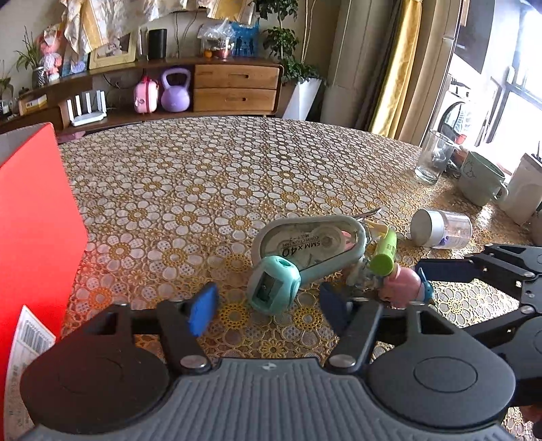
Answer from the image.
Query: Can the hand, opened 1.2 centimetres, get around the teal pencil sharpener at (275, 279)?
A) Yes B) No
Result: B
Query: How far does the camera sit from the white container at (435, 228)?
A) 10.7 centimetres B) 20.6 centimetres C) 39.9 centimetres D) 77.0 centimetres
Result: B
